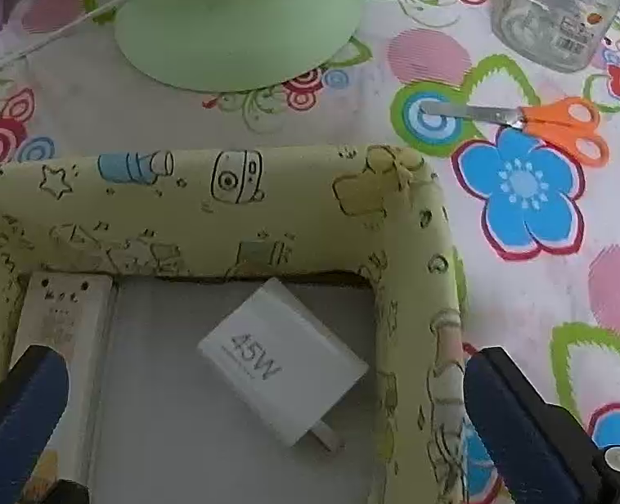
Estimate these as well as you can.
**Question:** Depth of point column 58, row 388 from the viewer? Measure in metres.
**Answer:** Maybe 0.102 m.

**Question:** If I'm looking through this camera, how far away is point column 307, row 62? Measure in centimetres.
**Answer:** I'd estimate 29.8 cm.

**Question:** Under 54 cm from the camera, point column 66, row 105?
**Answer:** Yes.

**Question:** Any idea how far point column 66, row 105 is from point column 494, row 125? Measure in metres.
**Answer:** roughly 0.271 m

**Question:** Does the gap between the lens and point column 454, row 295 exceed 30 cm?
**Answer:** No.

